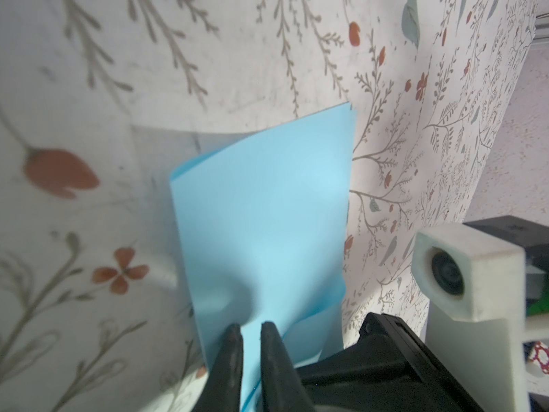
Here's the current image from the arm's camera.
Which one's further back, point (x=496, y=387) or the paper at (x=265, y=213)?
Point (x=496, y=387).

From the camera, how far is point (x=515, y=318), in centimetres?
10 cm.

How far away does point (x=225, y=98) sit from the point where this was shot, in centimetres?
6 cm.

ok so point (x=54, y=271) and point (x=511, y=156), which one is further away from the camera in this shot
Point (x=511, y=156).

